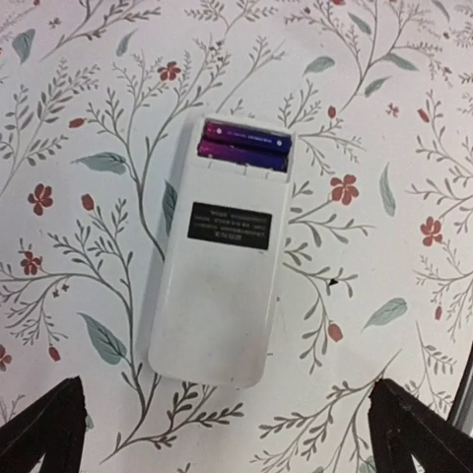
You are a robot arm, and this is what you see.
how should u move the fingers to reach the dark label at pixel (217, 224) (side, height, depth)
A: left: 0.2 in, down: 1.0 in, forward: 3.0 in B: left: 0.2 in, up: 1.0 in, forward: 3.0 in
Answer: B
